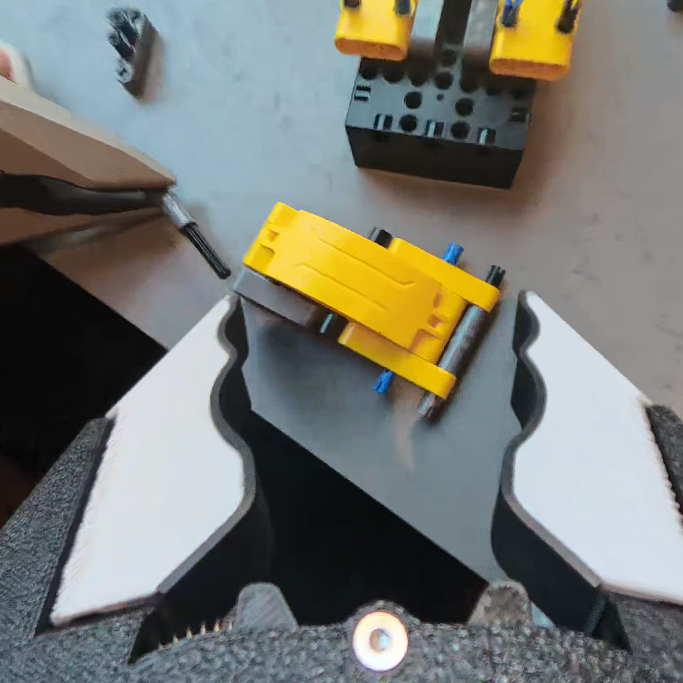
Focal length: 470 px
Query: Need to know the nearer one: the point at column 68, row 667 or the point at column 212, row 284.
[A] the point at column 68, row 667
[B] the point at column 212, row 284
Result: [A] the point at column 68, row 667
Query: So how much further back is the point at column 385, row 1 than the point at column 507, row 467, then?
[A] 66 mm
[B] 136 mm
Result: [A] 66 mm
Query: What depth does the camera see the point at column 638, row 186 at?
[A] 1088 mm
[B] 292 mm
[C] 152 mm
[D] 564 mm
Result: [C] 152 mm
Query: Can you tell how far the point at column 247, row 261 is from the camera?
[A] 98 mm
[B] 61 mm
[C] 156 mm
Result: [C] 156 mm
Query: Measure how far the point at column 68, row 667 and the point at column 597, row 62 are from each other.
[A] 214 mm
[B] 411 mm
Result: [A] 214 mm
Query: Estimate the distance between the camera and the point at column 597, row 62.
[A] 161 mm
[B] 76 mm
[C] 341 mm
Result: [A] 161 mm
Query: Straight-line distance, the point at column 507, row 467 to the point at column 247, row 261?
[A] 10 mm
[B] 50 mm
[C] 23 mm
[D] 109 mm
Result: [D] 109 mm
